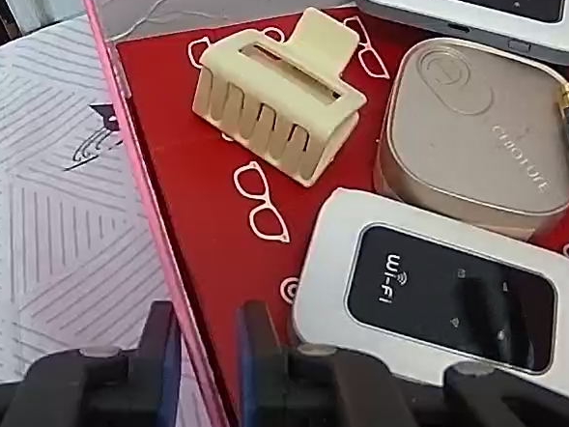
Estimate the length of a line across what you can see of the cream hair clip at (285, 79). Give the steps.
Actual size ≈ 5.8 cm
Edges: (243, 146), (327, 14)
Size in pixels = sqrt((327 - 243)^2 + (146 - 14)^2) = 156 px
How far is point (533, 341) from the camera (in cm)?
20.0
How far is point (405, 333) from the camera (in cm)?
20.1
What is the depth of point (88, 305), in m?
0.26
